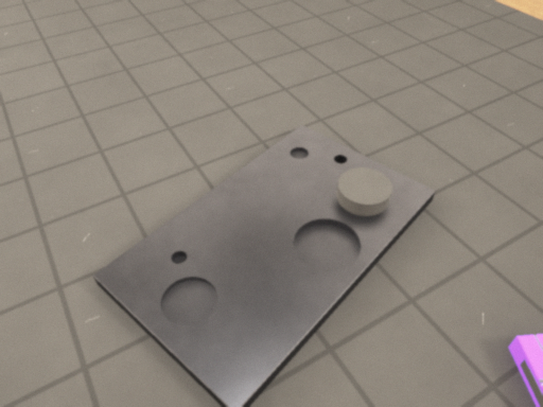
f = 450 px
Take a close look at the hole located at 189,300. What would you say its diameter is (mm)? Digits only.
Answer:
32
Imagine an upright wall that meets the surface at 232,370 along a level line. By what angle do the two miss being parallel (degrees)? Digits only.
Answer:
90
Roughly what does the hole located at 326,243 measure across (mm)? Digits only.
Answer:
43
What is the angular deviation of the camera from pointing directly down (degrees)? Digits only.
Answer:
44
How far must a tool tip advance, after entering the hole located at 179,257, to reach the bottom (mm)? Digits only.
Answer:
5
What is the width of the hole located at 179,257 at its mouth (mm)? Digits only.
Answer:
10
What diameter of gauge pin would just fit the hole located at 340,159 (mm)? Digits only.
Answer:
10
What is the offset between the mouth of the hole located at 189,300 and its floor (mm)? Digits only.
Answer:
4
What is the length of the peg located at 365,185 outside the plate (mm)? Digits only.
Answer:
11
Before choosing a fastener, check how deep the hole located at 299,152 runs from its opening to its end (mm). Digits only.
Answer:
4
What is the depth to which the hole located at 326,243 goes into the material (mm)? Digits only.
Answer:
6
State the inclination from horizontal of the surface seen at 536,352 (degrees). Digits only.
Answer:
0
